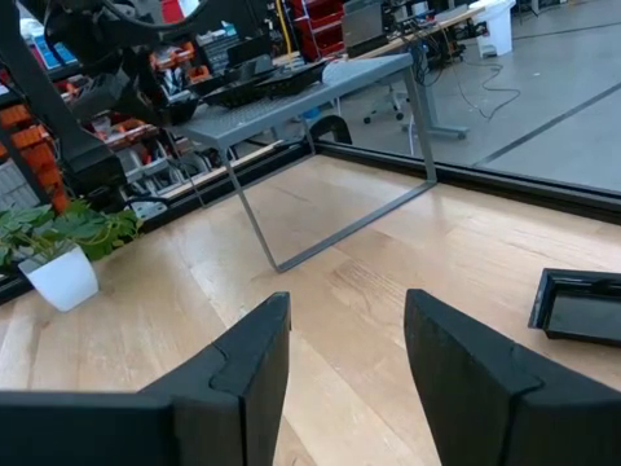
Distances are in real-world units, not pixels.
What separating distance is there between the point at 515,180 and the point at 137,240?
548mm

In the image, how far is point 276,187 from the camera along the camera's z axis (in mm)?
678

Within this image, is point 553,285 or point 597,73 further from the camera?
point 597,73

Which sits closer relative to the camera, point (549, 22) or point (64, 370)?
point (64, 370)

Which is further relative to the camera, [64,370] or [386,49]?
[386,49]

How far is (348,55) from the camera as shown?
2.38 meters

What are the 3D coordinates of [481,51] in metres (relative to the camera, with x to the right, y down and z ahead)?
(1.581, -1.678, 3.880)

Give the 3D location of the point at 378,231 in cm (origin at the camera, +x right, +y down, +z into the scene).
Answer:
(7.3, -0.2, 45.2)

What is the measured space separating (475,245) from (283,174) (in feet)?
1.34

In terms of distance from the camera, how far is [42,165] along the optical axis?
7.233 feet

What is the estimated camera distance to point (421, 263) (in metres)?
0.38

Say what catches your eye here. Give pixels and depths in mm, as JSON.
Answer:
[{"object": "square plate", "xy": [595, 308], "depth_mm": 269}]

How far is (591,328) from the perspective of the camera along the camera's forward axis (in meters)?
0.26

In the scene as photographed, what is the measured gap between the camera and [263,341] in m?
0.07

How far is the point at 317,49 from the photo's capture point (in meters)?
3.58

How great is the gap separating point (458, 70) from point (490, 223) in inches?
174.79

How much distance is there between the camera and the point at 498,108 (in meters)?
2.99
